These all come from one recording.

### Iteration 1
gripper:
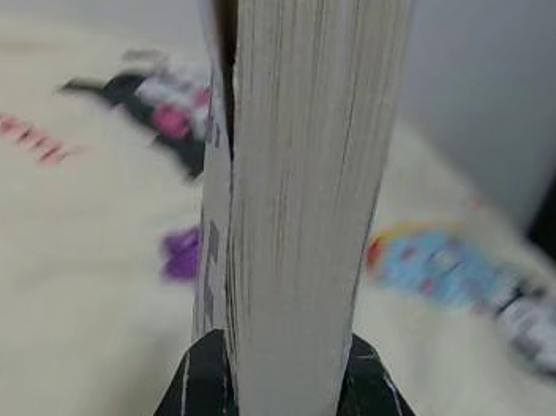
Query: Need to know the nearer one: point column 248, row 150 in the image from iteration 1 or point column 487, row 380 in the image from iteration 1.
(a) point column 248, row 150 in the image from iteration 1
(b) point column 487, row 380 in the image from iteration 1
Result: (a) point column 248, row 150 in the image from iteration 1

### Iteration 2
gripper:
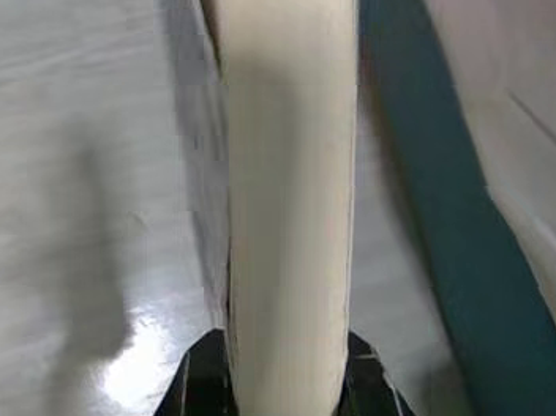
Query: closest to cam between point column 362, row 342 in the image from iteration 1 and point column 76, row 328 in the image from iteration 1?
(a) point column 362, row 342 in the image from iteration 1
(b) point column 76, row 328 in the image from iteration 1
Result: (a) point column 362, row 342 in the image from iteration 1
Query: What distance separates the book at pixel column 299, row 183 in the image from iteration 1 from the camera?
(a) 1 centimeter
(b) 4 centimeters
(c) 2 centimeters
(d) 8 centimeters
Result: (d) 8 centimeters

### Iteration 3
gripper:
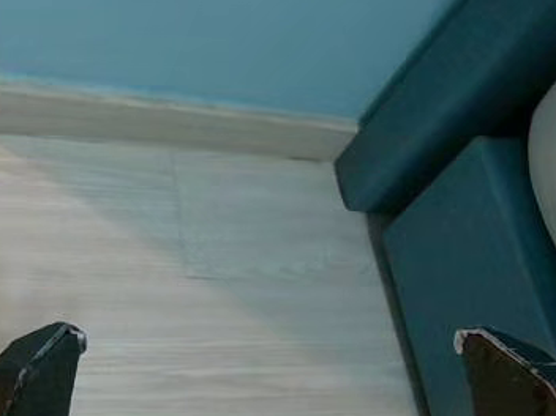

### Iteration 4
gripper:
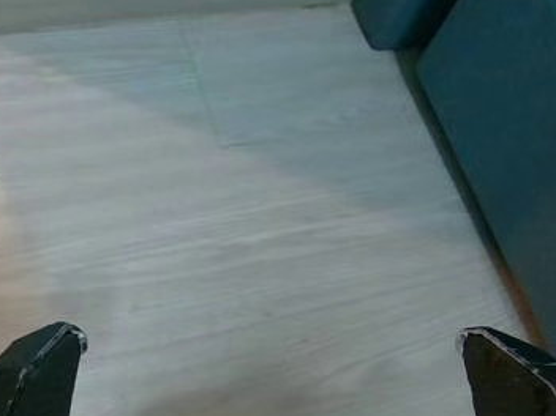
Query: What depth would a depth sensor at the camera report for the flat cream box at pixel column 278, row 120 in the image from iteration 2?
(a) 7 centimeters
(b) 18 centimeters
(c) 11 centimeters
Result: (a) 7 centimeters
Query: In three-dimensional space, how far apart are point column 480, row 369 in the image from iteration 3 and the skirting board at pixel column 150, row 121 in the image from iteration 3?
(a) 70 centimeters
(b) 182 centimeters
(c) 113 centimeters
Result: (a) 70 centimeters
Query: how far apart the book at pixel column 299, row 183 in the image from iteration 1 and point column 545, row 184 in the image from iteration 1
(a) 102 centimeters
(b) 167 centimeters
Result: (a) 102 centimeters
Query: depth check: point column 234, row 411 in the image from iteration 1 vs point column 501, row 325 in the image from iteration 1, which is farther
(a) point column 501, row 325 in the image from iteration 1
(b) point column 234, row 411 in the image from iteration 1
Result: (a) point column 501, row 325 in the image from iteration 1
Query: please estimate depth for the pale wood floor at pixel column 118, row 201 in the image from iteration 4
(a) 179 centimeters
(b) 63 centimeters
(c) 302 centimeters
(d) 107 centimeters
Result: (b) 63 centimeters
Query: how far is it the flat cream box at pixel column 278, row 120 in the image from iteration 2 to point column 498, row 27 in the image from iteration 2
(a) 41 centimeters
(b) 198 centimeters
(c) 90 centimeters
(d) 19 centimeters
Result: (a) 41 centimeters
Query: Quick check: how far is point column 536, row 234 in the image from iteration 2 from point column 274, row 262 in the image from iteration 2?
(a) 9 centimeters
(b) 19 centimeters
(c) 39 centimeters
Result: (c) 39 centimeters
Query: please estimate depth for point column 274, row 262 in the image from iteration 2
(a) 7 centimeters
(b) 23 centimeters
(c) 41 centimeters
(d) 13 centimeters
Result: (a) 7 centimeters
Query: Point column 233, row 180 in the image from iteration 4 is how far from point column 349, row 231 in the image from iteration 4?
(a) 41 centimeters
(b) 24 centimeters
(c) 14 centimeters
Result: (c) 14 centimeters
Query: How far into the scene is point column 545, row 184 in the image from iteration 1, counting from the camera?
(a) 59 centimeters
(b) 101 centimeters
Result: (b) 101 centimeters
